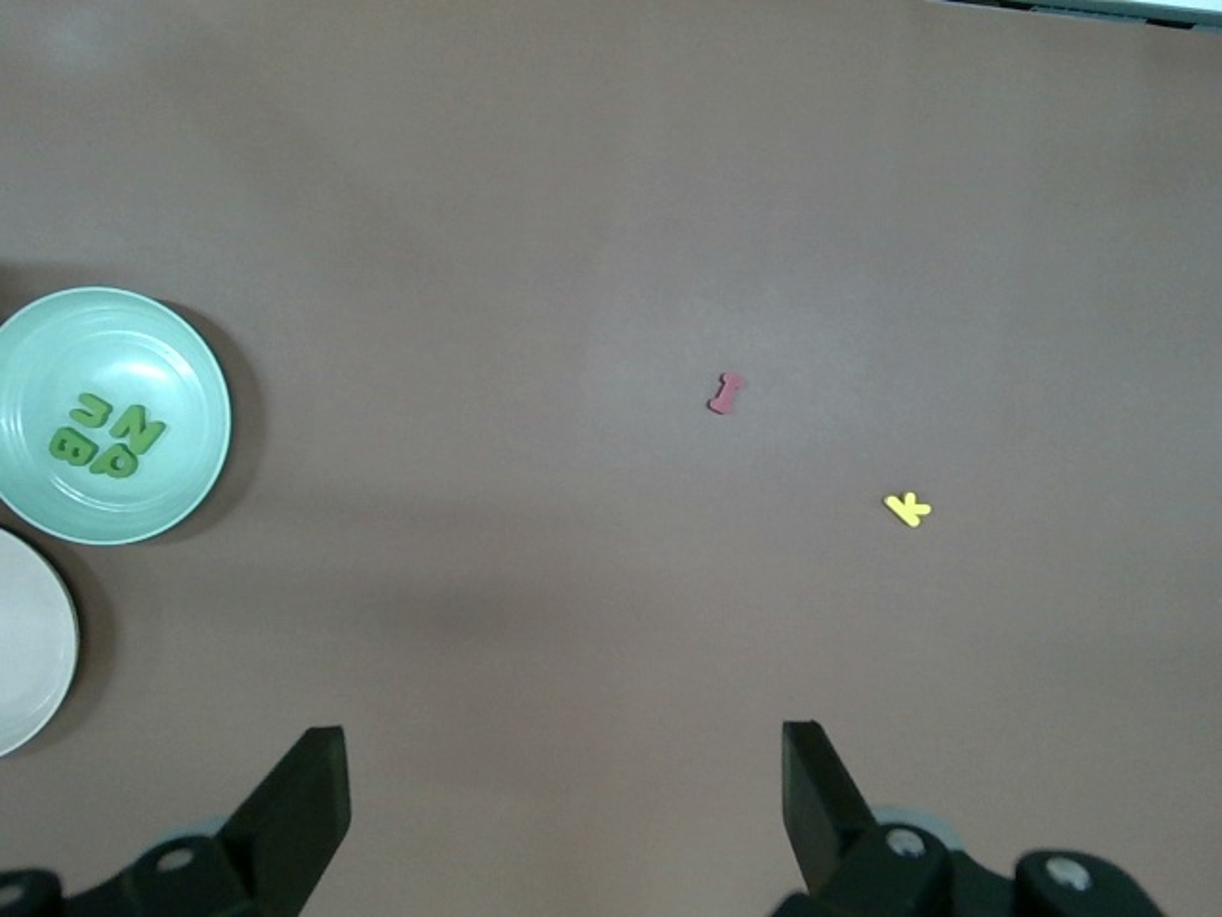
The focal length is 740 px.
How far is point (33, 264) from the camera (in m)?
0.58
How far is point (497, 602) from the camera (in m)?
0.61
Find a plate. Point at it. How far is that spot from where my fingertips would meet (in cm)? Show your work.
Where the fingertips would meet: at (566, 730), depth ≈ 16.4 cm
Plate: at (117, 419), depth ≈ 58.4 cm
Ahead = object depth - fingertip depth = 58.4 - 16.4 = 42.0 cm
Right of the fingertips ≈ -38.6 cm
Down from the fingertips ≈ -9.4 cm
Straight-line distance = √(ahead² + right² + down²) = √(42.0² + (-38.6)² + (-9.4)²) = 57.8 cm
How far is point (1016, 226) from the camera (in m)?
0.60
